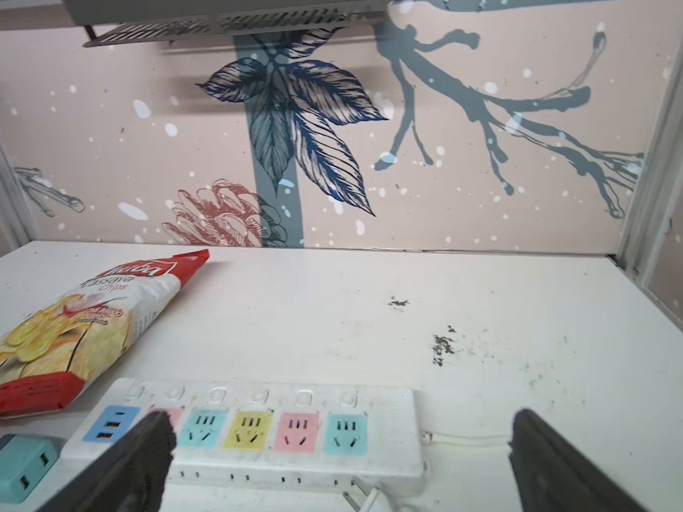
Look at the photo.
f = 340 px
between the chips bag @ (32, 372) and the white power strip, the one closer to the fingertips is the white power strip.
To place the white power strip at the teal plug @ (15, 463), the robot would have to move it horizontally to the left in the image.
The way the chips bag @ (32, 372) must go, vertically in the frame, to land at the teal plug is down.
